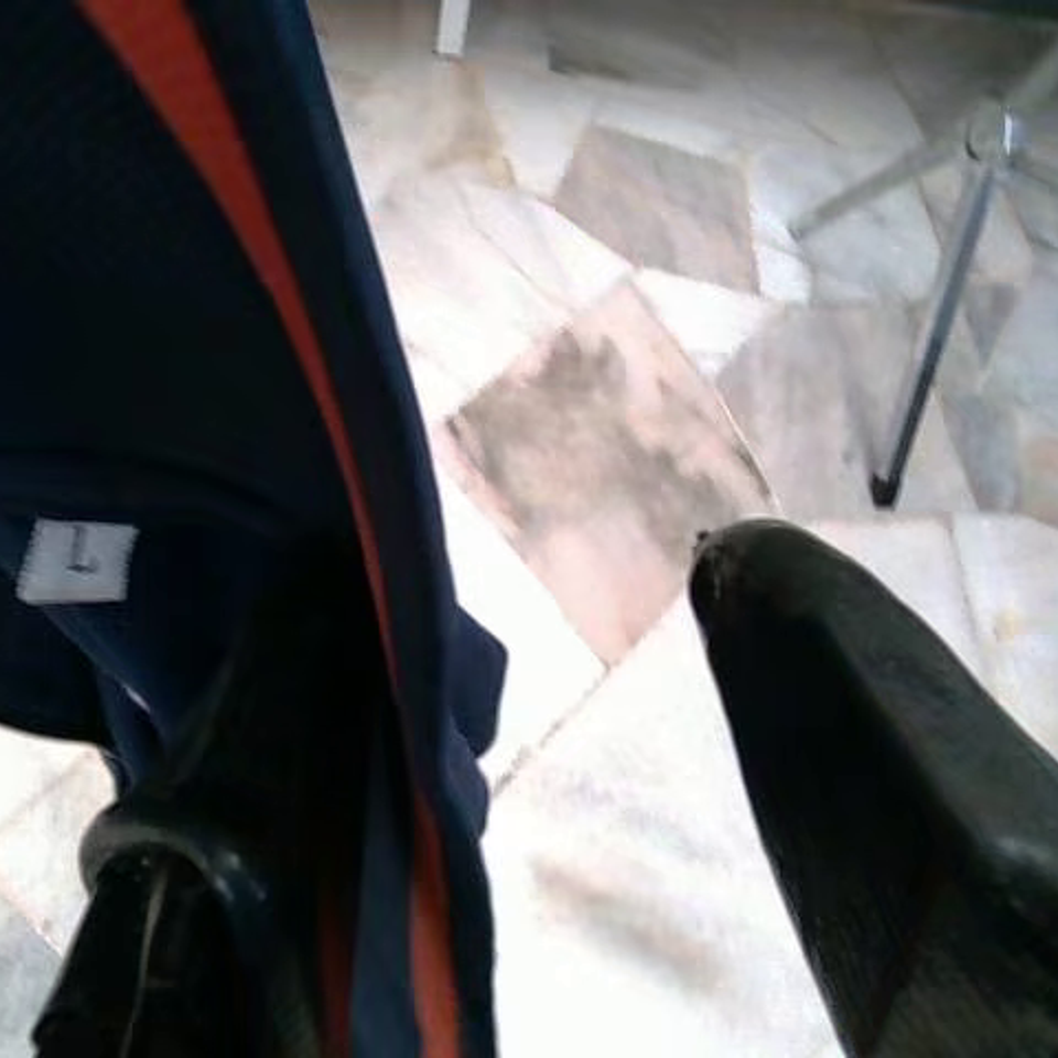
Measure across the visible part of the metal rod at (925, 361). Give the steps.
Actual size ≈ 35.9 cm
Edges: (880, 506), (987, 163)
Size in pixels = √((987 − 880)² + (506 − 163)²) = 359 px
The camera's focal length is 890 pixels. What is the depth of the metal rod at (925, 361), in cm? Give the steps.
Distance = focal length × actual size ÷ size in pixels = 890 × 35.9 ÷ 359 = 89.0 cm
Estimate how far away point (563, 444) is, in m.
0.999
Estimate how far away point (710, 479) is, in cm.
99.4
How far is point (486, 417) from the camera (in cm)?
100.9
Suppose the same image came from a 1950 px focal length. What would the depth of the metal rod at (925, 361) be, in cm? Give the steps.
Distance = focal length × actual size ÷ size in pixels = 1950 × 35.9 ÷ 359 = 195.0 cm
